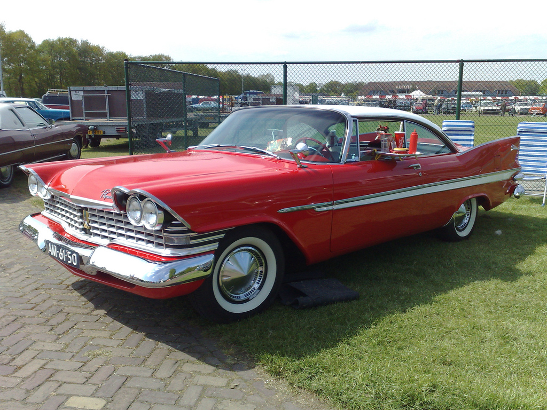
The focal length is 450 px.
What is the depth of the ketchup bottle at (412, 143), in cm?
378.5
